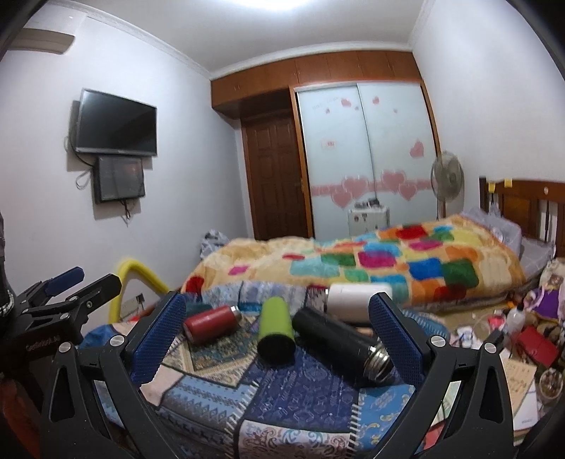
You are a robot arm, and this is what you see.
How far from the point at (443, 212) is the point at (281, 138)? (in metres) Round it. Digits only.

2.2

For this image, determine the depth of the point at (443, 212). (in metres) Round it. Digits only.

1.7

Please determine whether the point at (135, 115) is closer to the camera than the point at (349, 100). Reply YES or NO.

YES

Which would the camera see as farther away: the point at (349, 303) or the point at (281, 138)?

point at (281, 138)

